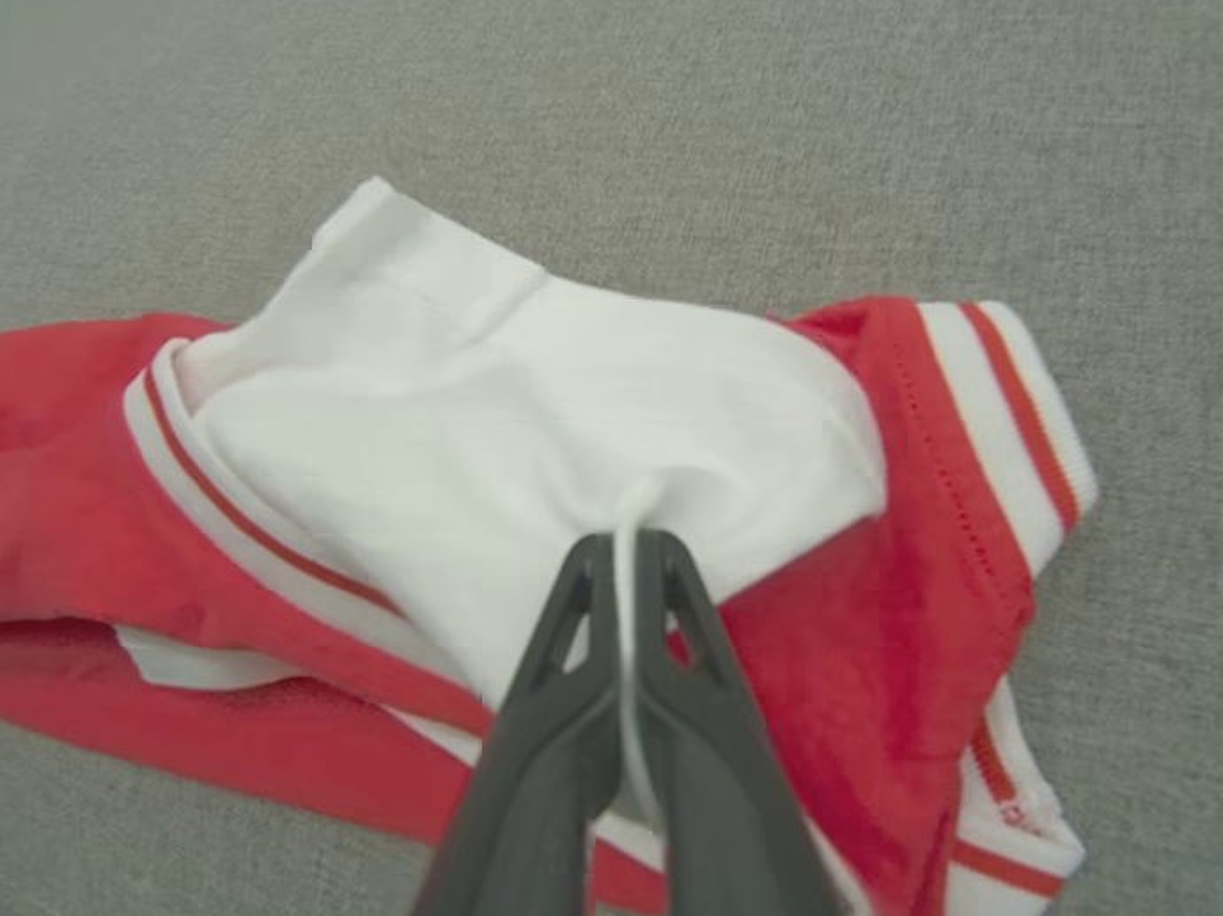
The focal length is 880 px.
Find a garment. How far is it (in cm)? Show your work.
Pixel: (165, 528)
Endpoints: (302, 805), (485, 240)
Apparent span = sqrt((485 - 302)**2 + (805 - 240)**2) = 594 px
Physical span ~ 11.5 cm
Distance from the camera = focal length * physical span / apparent span = 880 * 11.5 / 594 = 17.0 cm
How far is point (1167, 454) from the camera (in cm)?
13.9
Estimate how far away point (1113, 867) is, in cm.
12.3
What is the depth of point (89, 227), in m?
0.300
